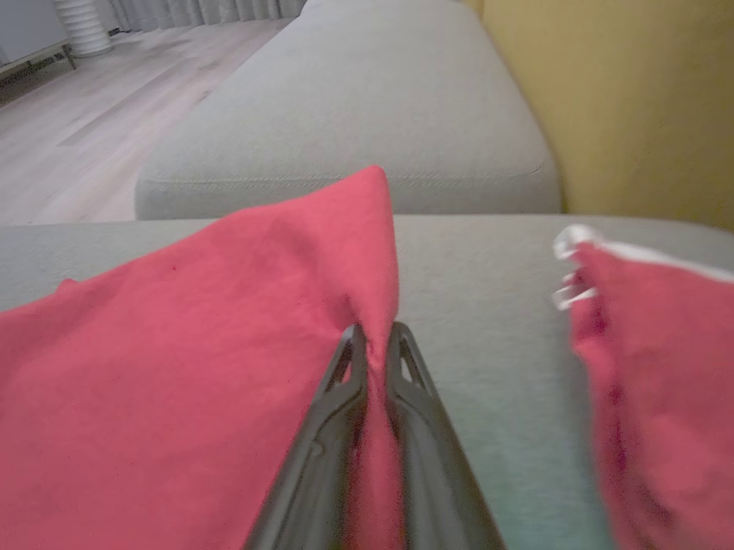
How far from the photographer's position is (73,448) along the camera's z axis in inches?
5.02

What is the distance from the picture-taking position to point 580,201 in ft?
1.46

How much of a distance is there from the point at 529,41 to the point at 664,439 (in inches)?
28.62

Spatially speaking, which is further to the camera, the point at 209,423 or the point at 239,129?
the point at 239,129

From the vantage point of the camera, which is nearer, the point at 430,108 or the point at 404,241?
the point at 404,241

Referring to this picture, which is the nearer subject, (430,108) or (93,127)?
(430,108)

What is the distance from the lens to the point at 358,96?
1.777ft

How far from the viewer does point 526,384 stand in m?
0.18

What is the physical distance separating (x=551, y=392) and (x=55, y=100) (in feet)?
8.52

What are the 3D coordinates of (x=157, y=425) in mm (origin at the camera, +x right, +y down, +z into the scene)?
(-71, 51, 124)

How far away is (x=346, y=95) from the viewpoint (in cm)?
54.7

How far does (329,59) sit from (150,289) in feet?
2.12

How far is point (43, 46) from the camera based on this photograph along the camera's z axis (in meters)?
2.16

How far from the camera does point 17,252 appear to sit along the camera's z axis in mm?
305

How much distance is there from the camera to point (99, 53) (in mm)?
2633

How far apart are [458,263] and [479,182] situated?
21.0cm

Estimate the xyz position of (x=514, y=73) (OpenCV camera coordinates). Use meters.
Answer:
(0.279, -0.380, 0.731)
